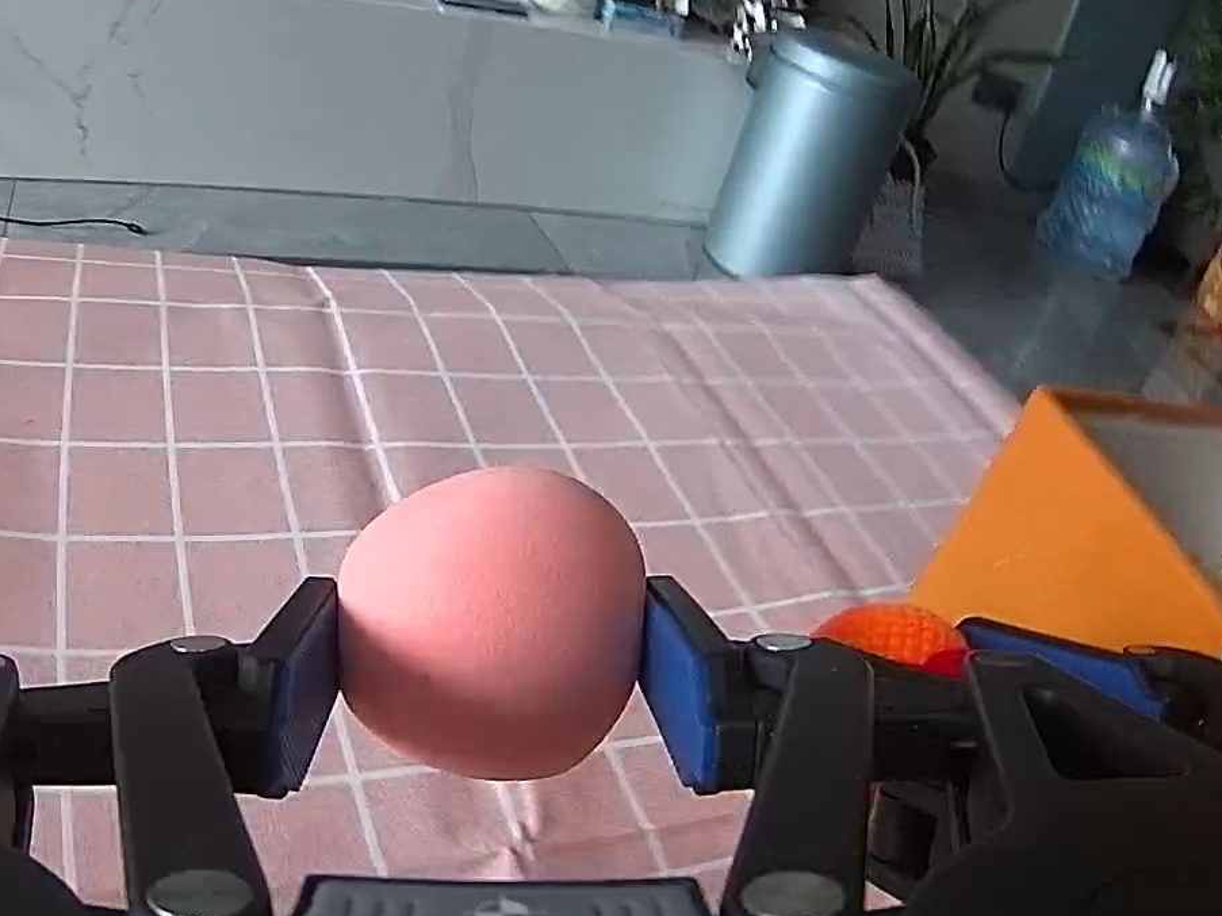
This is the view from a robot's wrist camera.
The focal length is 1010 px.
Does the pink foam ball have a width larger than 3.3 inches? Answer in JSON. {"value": false}
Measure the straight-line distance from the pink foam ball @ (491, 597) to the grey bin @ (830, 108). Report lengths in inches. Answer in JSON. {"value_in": 56.6}
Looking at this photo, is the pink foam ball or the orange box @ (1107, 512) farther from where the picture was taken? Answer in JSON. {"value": "orange box"}
